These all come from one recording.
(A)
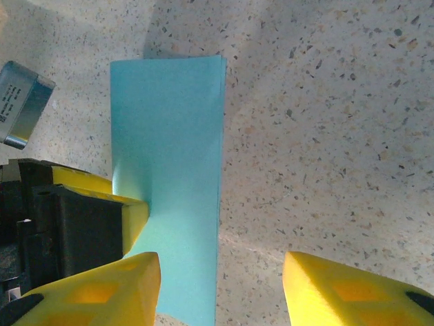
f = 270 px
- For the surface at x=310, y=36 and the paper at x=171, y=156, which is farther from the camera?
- The paper at x=171, y=156
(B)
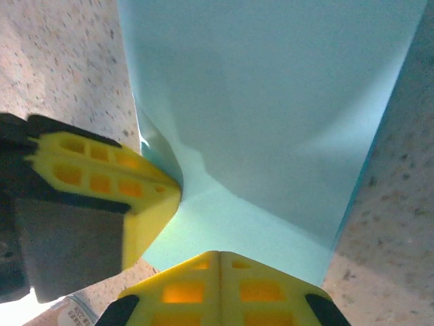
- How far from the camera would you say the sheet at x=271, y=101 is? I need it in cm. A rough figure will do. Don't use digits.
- Ten centimetres
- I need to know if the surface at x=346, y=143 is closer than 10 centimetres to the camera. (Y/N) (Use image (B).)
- Y
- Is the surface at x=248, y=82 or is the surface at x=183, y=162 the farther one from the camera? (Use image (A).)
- The surface at x=183, y=162
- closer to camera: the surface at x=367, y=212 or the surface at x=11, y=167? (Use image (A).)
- The surface at x=367, y=212
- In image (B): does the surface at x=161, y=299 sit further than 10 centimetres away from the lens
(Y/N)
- N
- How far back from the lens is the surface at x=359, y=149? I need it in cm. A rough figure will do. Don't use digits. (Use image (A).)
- Thirteen centimetres
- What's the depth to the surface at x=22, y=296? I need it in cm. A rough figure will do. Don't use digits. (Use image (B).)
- Eleven centimetres
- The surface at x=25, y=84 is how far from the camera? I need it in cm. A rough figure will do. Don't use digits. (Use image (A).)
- Fifteen centimetres
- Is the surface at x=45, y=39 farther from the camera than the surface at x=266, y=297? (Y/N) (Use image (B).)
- Y
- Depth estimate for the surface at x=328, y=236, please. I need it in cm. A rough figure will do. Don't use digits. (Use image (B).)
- Ten centimetres
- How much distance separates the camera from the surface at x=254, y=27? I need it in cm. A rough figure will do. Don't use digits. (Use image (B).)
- Nine centimetres
